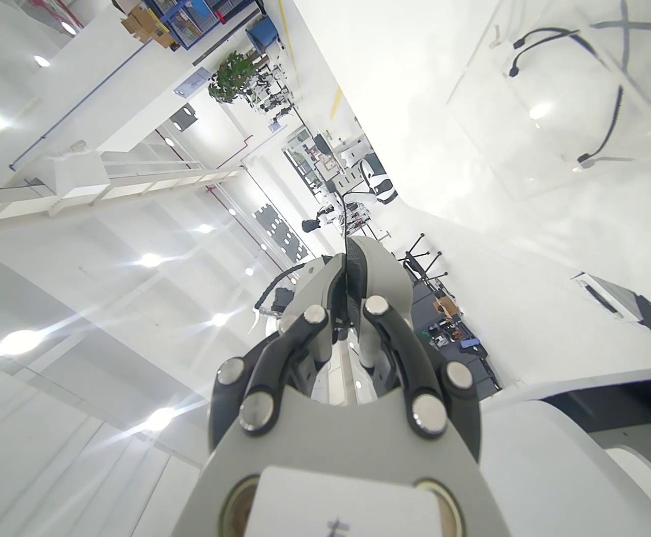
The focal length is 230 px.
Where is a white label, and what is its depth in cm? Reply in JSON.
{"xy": [295, 502], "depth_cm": 4.6}
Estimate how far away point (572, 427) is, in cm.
27.4
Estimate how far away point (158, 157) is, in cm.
551.2
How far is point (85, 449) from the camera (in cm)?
321.6
